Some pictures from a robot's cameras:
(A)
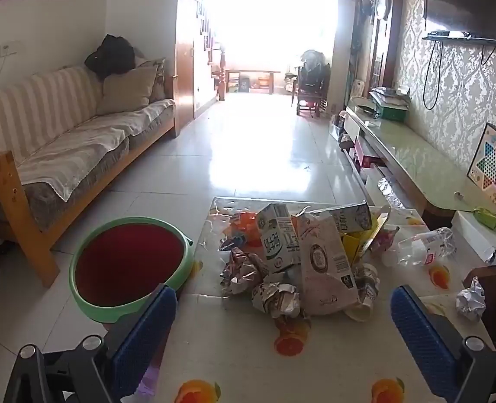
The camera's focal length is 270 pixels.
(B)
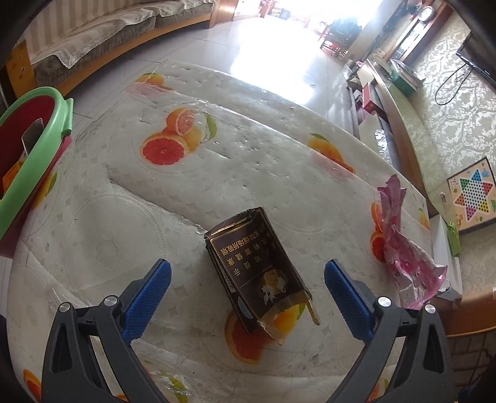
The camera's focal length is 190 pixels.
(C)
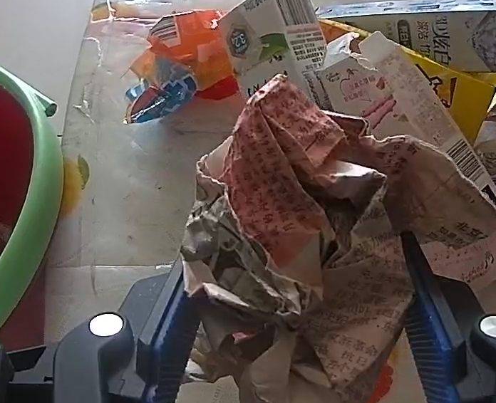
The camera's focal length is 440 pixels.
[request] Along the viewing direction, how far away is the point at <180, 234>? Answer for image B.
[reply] approximately 0.4 feet
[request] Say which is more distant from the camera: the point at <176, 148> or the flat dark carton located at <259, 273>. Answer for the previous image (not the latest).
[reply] the point at <176, 148>
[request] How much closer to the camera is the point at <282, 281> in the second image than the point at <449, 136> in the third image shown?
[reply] 0.4 feet
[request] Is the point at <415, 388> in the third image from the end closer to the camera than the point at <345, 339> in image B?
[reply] no
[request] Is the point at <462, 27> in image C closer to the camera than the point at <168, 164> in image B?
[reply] no
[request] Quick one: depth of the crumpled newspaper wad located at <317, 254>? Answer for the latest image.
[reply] approximately 0.3 feet
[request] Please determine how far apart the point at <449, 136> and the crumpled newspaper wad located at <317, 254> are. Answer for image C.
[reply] approximately 0.6 feet
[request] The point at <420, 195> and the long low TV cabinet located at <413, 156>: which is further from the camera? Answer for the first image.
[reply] the long low TV cabinet located at <413, 156>
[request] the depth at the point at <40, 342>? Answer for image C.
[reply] approximately 0.7 feet
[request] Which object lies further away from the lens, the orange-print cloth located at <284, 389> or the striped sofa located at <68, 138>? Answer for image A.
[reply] the striped sofa
